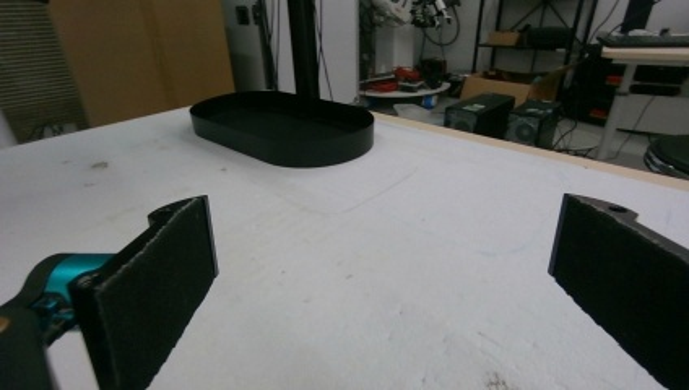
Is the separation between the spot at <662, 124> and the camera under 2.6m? yes
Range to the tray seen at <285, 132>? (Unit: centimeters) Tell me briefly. The tray seen at <285, 132> is at a depth of 49cm.
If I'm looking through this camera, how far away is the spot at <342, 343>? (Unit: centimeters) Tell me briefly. Seen from the camera, the spot at <342, 343> lies at a depth of 19cm.
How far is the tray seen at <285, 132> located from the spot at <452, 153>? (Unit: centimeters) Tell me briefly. The distance of the tray seen at <285, 132> from the spot at <452, 153> is about 23cm.
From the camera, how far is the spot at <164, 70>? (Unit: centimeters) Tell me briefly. Relative to the camera, the spot at <164, 70> sits at a depth of 150cm.
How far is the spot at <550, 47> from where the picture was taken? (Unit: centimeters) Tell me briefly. In this image, the depth of the spot at <550, 47> is roughly 245cm.
